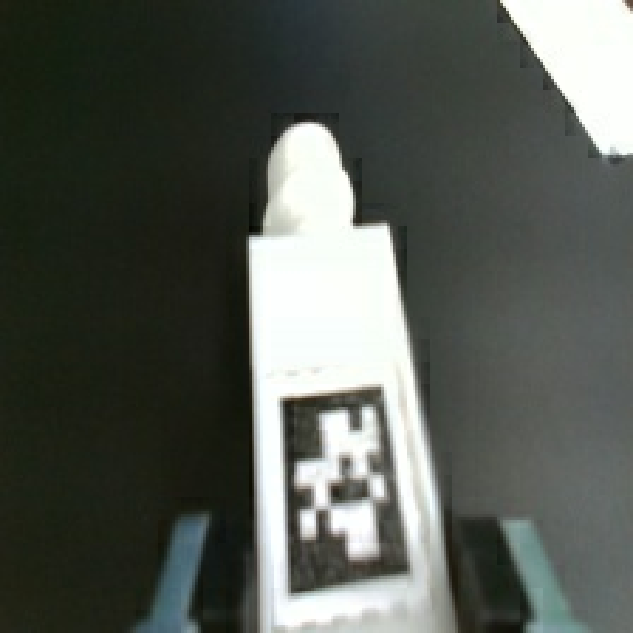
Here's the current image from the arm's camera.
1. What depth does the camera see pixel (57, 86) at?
About 6.0 inches from the camera.
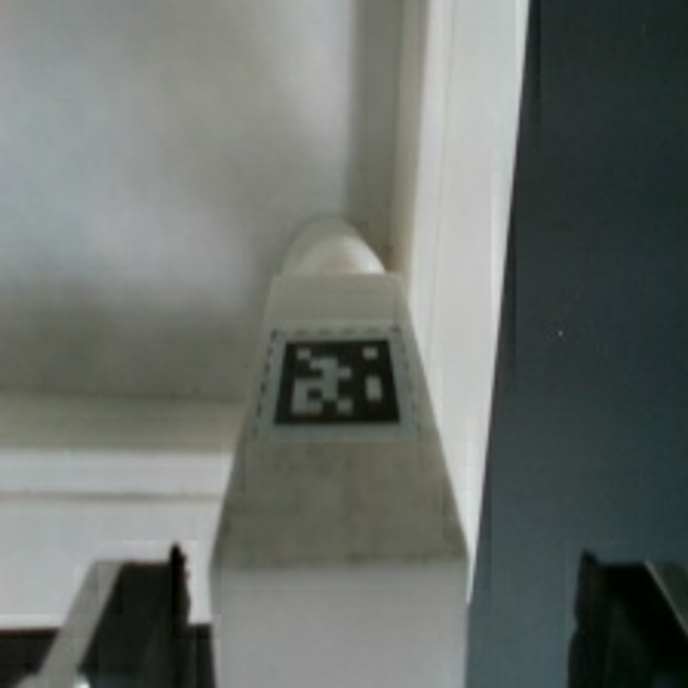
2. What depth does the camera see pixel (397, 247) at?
About 5.8 inches from the camera.
